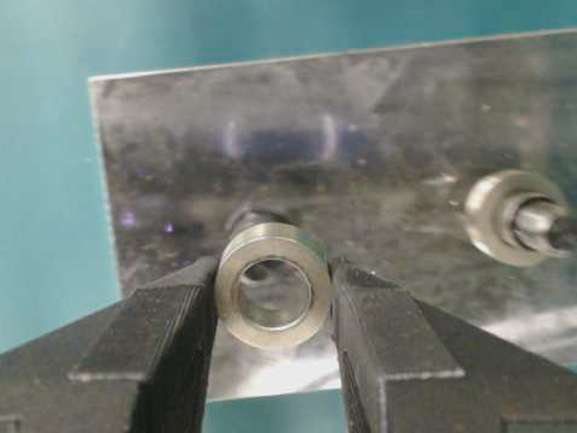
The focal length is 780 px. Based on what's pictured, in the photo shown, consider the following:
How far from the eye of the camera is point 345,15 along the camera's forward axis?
0.253 metres

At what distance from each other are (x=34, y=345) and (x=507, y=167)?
0.546 ft

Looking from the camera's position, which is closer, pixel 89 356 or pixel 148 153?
pixel 89 356

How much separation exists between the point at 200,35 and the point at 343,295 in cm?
14.5

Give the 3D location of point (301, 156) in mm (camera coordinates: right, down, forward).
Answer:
(4, -17, 229)

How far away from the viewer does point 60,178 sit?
0.255 meters

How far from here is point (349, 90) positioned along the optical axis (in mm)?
227

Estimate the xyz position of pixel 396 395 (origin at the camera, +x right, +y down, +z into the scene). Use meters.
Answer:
(0.013, 0.021, 0.090)

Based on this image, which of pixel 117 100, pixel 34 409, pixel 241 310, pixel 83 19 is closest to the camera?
pixel 34 409

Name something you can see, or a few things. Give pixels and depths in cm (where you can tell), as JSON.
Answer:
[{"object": "metal plate", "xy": [387, 132], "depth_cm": 22.9}, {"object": "dark shaft", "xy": [253, 213], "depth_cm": 22.4}, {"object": "silver ring-shaped washer", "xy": [273, 284]}]

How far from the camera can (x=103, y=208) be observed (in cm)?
25.6

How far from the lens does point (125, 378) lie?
0.091 m

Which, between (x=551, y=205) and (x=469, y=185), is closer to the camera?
(x=551, y=205)

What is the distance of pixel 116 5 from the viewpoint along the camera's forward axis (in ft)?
0.824

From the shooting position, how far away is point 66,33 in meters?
0.251

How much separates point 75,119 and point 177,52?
0.039 metres

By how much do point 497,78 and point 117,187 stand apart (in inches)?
4.51

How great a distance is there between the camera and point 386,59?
0.227m
